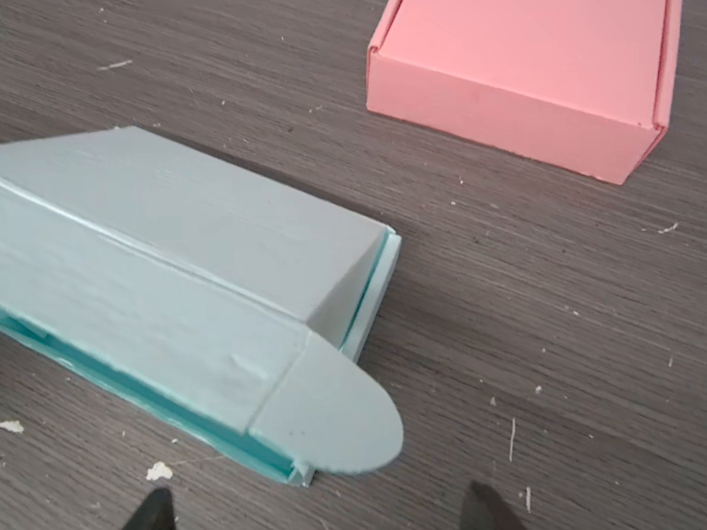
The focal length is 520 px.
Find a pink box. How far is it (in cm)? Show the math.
Position in the image: (523, 56)
Edges: (377, 27), (671, 92)
Size in pixels = sqrt((671 - 377)^2 + (92 - 27)^2) = 301 px
Real size: about 15.1 cm
Depth = focal length * real size / size in pixels = 520 * 15.1 / 301 = 26.1 cm
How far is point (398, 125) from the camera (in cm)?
31.0
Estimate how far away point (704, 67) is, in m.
0.318
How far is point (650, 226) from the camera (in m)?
0.266
